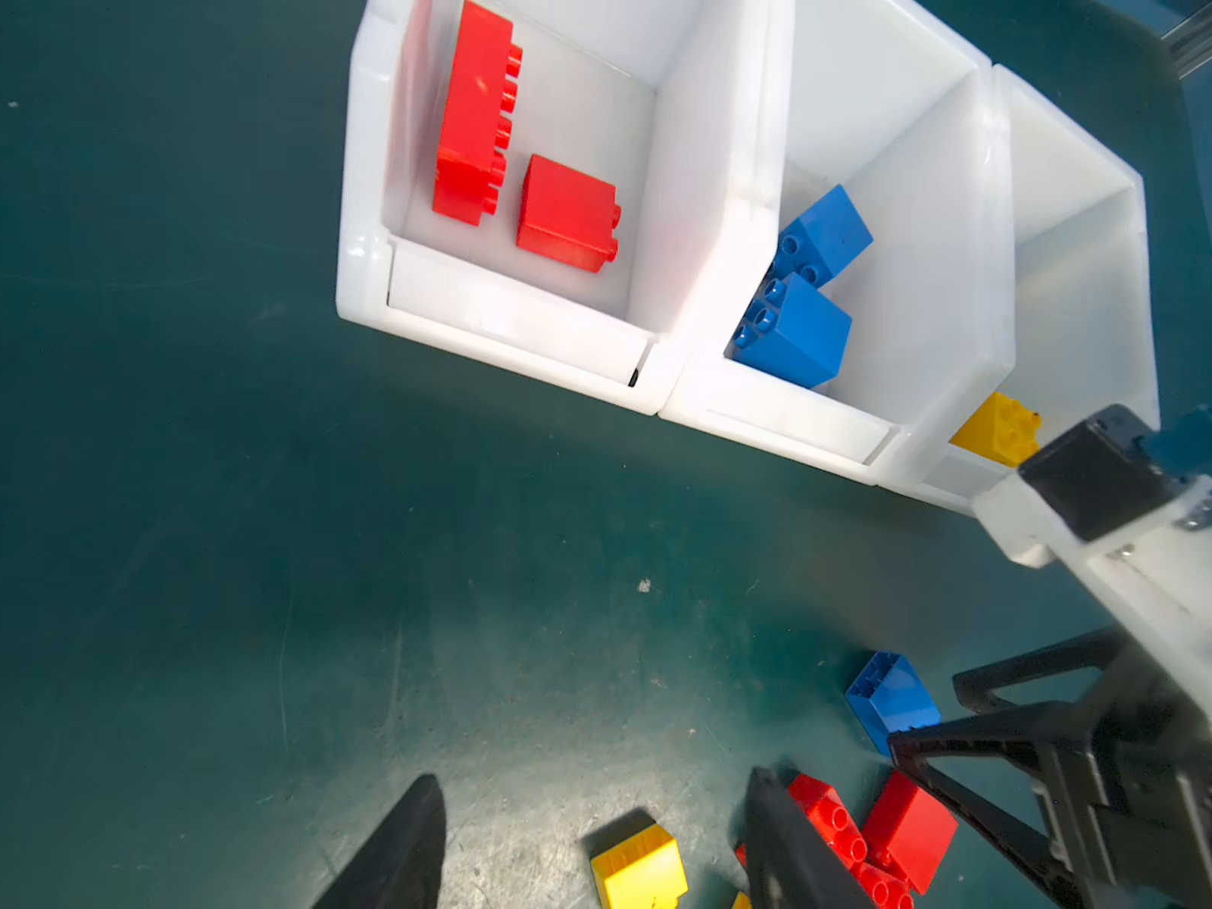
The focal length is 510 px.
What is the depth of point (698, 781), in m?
0.22
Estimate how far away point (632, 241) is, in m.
0.24
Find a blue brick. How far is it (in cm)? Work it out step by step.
Location: (892, 705)
Edge pixels: (859, 720), (920, 681)
Span in the image = √((920 − 859)² + (720 − 681)²) = 72 px
Physical span ≈ 3.5 cm
Depth = focal length × physical span ÷ span in the image = 510 × 3.5 ÷ 72 = 24.8 cm
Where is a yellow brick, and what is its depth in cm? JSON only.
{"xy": [639, 869], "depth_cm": 18.9}
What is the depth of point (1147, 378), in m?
0.24
